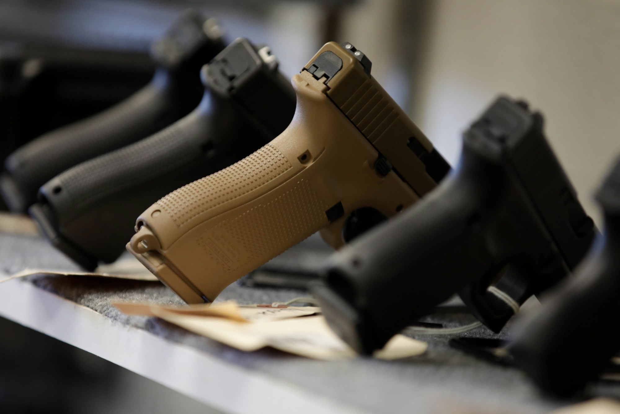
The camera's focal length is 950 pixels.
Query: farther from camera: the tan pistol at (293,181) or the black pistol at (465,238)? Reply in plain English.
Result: Probably the tan pistol.
